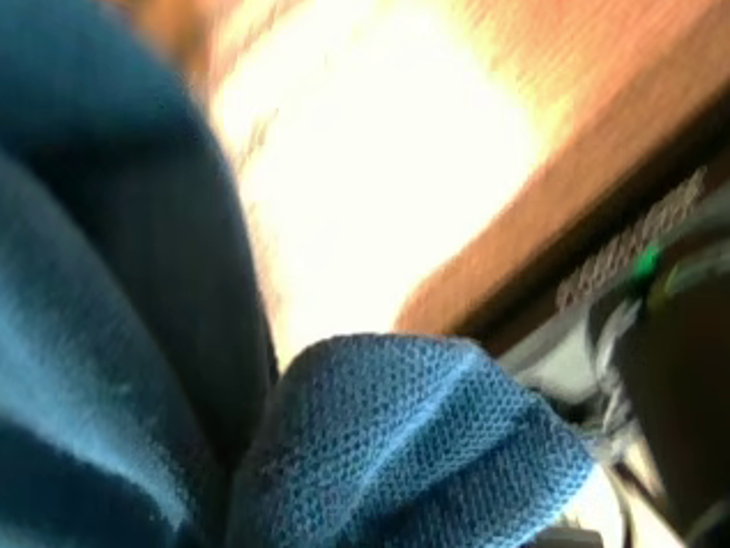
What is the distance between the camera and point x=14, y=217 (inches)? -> 5.9 in
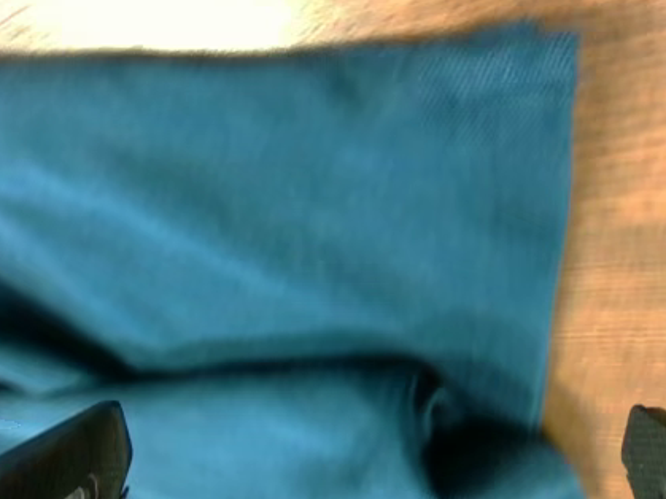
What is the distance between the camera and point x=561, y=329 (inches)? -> 5.8 in
